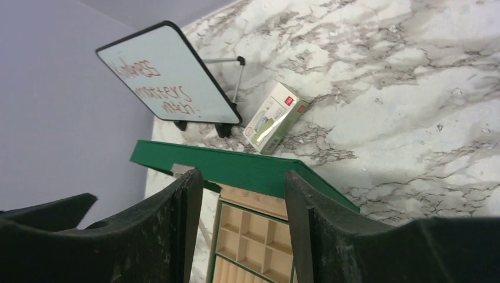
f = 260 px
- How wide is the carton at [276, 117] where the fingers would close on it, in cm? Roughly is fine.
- 6 cm.
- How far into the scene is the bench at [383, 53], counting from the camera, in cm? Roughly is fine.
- 36 cm.
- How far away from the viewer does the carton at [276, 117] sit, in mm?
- 414 mm.
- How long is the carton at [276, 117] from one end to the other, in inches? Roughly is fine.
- 4 in.
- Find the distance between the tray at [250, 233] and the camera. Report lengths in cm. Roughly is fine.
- 41 cm.
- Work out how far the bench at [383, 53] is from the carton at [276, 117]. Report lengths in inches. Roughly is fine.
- 7 in.
